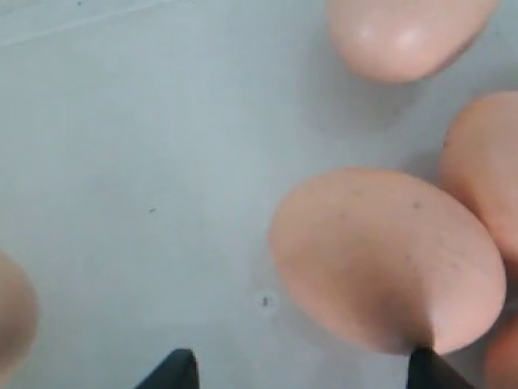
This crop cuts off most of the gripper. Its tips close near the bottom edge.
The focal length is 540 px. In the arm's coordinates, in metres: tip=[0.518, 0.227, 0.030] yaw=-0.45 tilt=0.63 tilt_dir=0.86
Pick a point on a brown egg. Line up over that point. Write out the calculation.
Brown egg: pixel (385, 259)
Spot straight below the gripper: (286, 385)
Error right in the picture ≈ 0.012 m
Error up in the picture ≈ 0.027 m
Picture right, in the arm's axes = (cos(yaw), sin(yaw)) = (cos(-0.45), sin(-0.45)) = (0.900, -0.435)
Picture up, in the arm's axes = (-sin(yaw), cos(yaw)) = (0.435, 0.900)
Move = error right × picture right + error up × picture up = 0.012 × (0.900, -0.435) + 0.027 × (0.435, 0.900) = (0.023, 0.019) m
Target = tip + move = (0.518, 0.227) + (0.023, 0.019) = (0.541, 0.246) m
Length of the move = √(0.023² + 0.019²) = 0.030 m
Lined up to begin with (within 0.02 m)? 0.030 ≥ 0.02, so no
